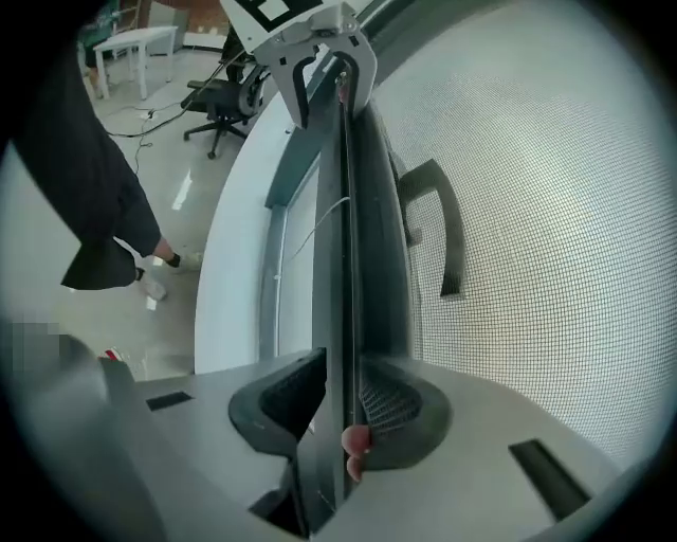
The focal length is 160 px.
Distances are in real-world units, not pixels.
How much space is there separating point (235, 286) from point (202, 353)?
1.123 feet

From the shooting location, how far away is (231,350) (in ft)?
1.977

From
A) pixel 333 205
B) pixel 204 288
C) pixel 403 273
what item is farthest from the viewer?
pixel 204 288

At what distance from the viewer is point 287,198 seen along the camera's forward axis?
736 mm

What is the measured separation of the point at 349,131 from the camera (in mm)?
152

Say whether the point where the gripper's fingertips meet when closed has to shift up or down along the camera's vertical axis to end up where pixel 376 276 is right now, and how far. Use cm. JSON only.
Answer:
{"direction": "up", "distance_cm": 5.0}

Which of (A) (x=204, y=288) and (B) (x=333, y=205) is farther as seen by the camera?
(A) (x=204, y=288)

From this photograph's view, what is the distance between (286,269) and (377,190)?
0.654m

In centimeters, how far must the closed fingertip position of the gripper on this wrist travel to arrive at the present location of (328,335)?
1.6

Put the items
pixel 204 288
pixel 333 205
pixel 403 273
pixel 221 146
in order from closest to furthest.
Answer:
1. pixel 403 273
2. pixel 333 205
3. pixel 204 288
4. pixel 221 146

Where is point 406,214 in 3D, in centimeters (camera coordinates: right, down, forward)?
(6.6, -5.9, 14.9)

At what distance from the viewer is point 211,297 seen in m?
0.598

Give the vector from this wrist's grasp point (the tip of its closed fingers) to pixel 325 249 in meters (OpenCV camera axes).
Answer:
(-0.007, -0.074, 0.036)

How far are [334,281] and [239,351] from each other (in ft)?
2.524

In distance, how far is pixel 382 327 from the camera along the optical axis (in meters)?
0.110

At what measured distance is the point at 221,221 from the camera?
0.659m

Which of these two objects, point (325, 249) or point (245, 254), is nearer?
point (325, 249)

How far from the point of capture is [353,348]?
0.365 ft

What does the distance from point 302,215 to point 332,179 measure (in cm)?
53.3

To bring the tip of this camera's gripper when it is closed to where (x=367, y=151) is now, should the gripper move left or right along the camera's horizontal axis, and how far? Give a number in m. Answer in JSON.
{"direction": "right", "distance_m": 0.034}

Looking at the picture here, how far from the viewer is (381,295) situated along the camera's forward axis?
0.375 ft

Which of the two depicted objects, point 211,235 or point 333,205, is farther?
point 211,235

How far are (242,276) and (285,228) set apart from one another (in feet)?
1.062

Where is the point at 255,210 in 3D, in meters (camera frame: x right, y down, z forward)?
(-0.452, -0.331, 0.753)

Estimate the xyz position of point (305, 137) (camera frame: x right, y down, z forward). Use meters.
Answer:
(-0.119, -0.451, 0.430)

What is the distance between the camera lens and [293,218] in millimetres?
717

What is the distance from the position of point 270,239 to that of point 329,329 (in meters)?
0.756
